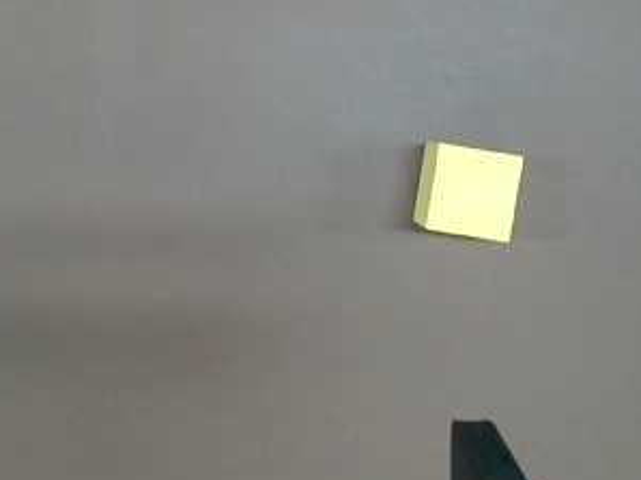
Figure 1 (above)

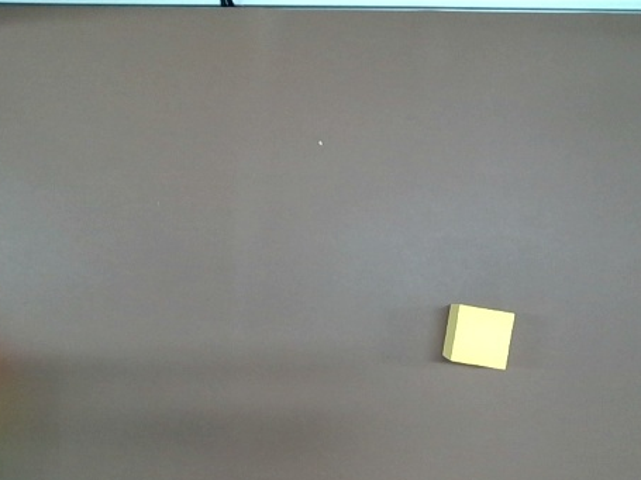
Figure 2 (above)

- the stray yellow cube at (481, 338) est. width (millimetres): 71
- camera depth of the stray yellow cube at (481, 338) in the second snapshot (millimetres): 587
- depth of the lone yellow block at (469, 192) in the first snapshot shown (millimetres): 587
